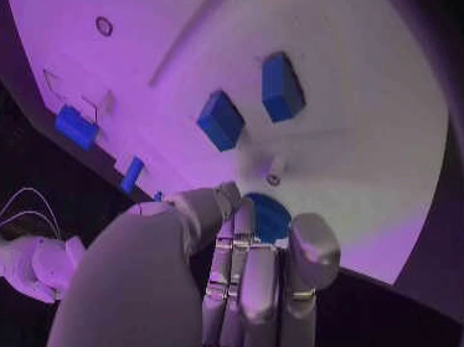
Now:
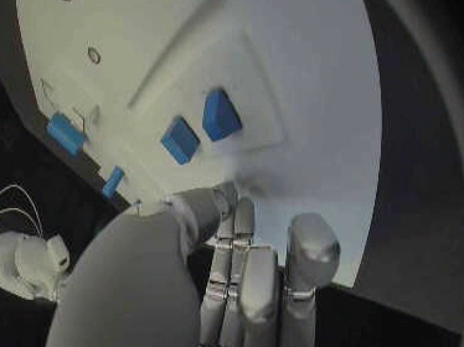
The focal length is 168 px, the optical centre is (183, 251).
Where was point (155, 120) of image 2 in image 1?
[185, 99]
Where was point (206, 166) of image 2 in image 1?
[247, 152]
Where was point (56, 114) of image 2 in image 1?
[64, 107]
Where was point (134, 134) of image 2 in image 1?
[157, 118]
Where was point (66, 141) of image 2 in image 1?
[77, 136]
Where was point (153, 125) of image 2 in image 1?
[181, 105]
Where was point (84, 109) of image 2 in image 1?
[96, 96]
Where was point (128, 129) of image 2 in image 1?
[149, 113]
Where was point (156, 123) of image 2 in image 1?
[186, 102]
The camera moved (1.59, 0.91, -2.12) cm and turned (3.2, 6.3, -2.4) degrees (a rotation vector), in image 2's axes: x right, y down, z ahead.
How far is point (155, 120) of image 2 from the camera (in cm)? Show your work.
Same point in image 1: (185, 99)
Lens distortion: too large to triangulate
Estimated depth ≈ 11.7 cm
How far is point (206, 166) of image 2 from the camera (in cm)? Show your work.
Same point in image 1: (247, 152)
Lens distortion: too large to triangulate
Estimated depth ≈ 13.6 cm
